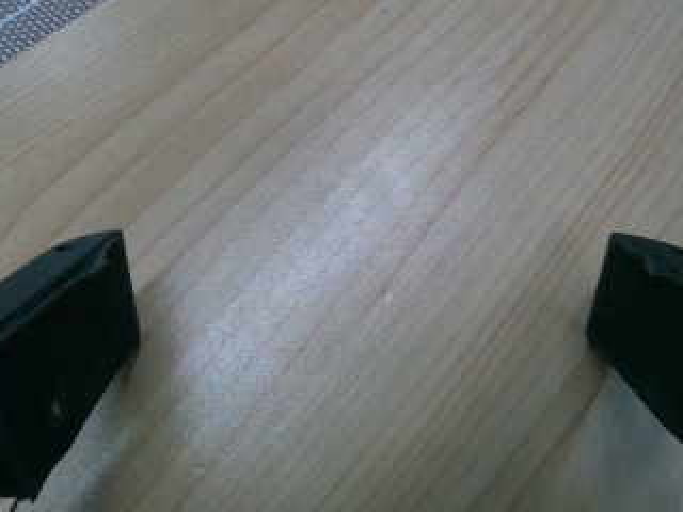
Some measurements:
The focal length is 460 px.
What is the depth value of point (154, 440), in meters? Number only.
0.088
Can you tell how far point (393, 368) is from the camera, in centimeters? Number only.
9.5
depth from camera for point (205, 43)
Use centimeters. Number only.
12.6
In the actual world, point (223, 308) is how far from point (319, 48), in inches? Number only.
3.0
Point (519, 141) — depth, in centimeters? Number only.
11.7
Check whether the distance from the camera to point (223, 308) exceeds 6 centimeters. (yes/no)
yes
